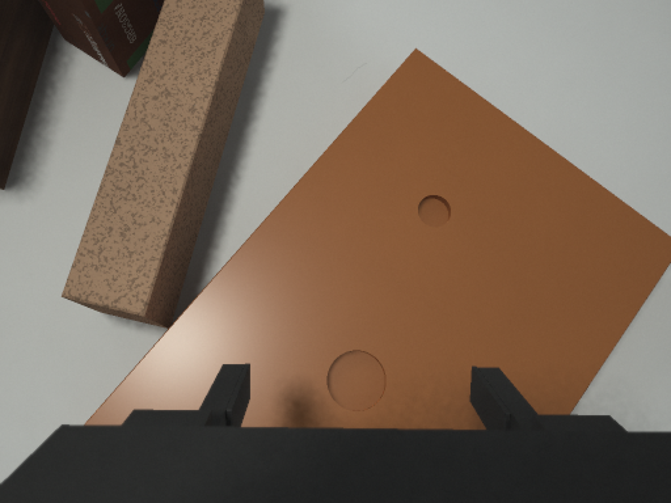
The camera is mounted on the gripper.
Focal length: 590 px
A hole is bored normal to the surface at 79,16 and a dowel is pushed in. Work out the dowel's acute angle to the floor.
0 degrees.

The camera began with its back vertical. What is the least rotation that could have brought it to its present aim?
76 degrees.

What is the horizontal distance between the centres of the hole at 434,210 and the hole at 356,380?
76 mm.

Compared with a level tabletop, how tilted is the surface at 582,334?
0 degrees.

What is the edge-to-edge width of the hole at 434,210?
14 mm.

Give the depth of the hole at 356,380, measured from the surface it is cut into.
4 mm.

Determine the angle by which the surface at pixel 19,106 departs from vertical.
0 degrees.

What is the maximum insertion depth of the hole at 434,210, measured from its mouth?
5 mm.

